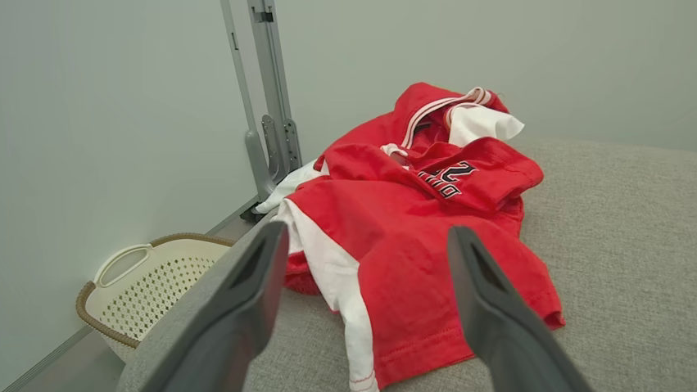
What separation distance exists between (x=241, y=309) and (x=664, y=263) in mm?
309

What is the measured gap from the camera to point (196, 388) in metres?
0.063

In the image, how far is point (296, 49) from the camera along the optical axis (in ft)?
3.020

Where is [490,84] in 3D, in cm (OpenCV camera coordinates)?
(27.3, -21.5, 77.4)

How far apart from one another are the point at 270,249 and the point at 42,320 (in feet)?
2.284

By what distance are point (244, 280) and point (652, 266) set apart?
0.298 meters

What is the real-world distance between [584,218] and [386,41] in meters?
0.611

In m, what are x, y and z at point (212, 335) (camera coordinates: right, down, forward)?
(-0.024, 0.025, 0.071)

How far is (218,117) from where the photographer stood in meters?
0.845

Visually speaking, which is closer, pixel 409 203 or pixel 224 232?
pixel 409 203

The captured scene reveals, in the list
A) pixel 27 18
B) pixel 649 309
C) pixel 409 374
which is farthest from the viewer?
pixel 27 18

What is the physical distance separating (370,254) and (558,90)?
665 mm

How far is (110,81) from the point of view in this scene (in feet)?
2.079

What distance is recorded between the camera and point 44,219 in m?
0.579

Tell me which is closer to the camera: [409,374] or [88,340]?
[409,374]

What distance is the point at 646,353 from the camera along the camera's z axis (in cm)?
21.5

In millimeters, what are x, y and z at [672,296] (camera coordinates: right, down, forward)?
(207, 64, 243)

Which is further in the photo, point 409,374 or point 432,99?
point 432,99

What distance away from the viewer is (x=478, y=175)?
1.002ft

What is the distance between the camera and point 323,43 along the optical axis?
0.884 m

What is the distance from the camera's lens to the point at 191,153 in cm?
79.8

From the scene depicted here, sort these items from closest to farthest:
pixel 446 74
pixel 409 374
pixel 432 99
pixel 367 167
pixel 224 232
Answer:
pixel 409 374 → pixel 367 167 → pixel 432 99 → pixel 446 74 → pixel 224 232

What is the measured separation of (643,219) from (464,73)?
0.540 m
